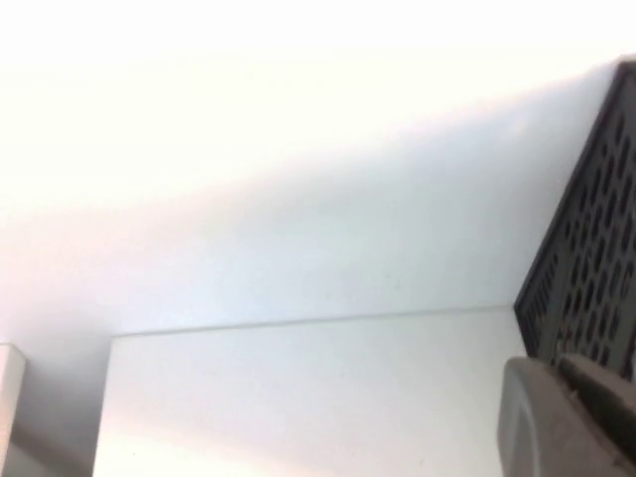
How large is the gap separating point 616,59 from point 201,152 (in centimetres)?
26.9

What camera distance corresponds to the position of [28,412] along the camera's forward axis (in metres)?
0.706

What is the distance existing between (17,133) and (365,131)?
0.730 feet

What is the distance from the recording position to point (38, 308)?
0.539m

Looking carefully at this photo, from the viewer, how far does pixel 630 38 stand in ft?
1.175

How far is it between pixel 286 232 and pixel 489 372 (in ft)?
0.792

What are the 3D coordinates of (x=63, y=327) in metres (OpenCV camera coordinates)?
(-0.235, 0.076, 0.566)

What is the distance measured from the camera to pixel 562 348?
486mm

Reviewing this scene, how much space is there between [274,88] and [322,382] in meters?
0.296

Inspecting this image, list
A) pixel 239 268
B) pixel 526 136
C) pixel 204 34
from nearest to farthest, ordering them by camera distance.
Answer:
pixel 204 34
pixel 526 136
pixel 239 268

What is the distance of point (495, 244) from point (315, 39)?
0.258m

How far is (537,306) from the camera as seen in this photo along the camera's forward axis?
53.9cm

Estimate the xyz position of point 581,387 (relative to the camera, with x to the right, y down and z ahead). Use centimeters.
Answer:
(4.3, 2.2, 9.6)

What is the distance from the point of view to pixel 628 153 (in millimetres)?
370

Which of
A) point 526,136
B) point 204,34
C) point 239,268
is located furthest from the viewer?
point 239,268

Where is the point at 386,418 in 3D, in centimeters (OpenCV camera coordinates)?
(6.4, 15.5, 53.9)

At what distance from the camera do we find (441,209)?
472 mm

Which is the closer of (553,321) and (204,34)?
(204,34)

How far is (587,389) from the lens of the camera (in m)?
0.095

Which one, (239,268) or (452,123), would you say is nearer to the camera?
(452,123)

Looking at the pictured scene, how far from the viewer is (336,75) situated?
36.5 cm

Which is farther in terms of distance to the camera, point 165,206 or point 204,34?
point 165,206

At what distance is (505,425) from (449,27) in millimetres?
285
